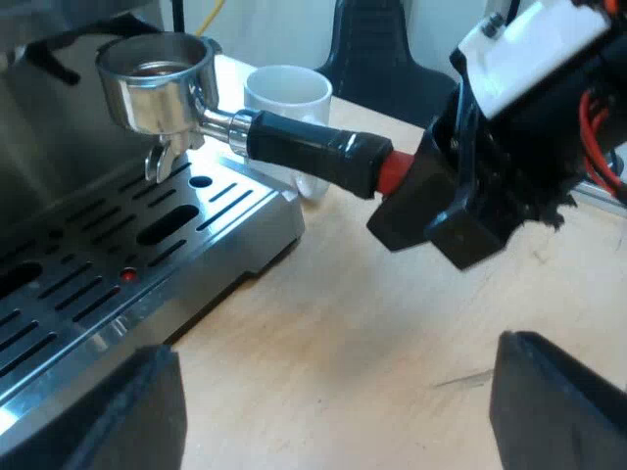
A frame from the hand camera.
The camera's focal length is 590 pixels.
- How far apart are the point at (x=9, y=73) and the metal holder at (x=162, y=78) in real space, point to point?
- 12.3 centimeters
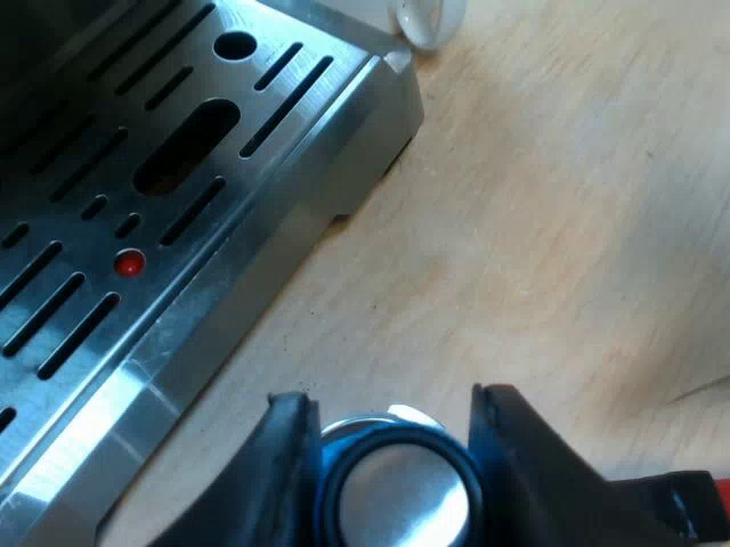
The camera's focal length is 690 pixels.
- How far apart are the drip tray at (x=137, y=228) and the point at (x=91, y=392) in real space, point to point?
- 6.4 centimeters
